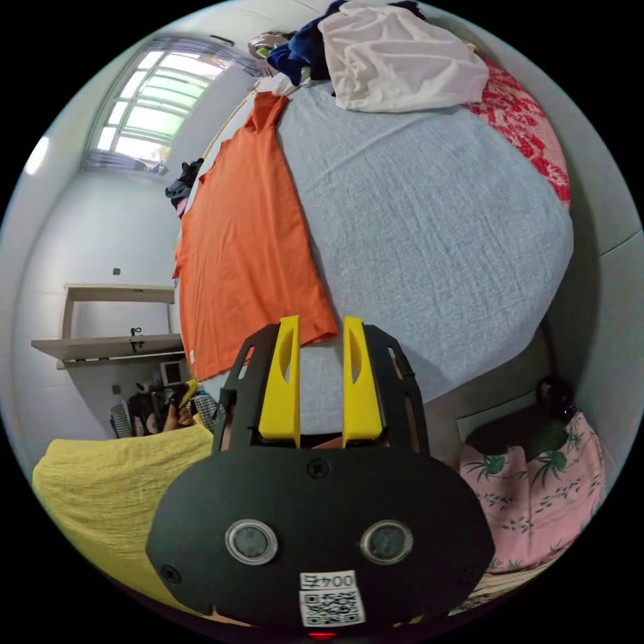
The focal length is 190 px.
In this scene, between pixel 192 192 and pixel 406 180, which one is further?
pixel 192 192

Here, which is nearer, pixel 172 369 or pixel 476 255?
pixel 476 255

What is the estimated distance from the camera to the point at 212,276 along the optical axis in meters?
0.510

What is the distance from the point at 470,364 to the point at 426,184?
0.718 feet

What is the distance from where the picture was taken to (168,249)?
2.535m

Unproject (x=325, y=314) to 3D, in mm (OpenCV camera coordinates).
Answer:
(2, -17, 255)

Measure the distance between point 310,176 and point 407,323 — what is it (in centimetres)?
31.0

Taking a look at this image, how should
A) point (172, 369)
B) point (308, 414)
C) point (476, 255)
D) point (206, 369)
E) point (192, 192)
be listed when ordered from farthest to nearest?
point (172, 369) > point (192, 192) > point (206, 369) > point (308, 414) > point (476, 255)

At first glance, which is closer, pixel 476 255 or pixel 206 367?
pixel 476 255

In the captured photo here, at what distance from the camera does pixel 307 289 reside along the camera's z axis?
0.902 feet

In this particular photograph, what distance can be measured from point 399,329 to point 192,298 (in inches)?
29.64

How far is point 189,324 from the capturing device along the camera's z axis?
662 millimetres

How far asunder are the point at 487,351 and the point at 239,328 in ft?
1.446

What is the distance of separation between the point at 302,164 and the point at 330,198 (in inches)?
5.51

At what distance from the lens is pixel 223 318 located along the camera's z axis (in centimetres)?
45.6

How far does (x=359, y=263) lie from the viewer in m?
0.236

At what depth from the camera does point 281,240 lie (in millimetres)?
309

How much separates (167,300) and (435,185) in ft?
12.165

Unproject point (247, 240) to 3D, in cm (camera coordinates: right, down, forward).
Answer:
(-17.9, -20.1, 38.9)

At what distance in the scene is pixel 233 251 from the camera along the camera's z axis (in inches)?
16.92

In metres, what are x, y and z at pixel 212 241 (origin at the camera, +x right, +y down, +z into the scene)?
(-0.373, -0.285, 0.529)

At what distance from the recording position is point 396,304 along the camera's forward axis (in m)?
0.209

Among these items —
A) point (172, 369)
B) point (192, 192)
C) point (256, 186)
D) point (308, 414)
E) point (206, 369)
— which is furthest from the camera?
point (172, 369)
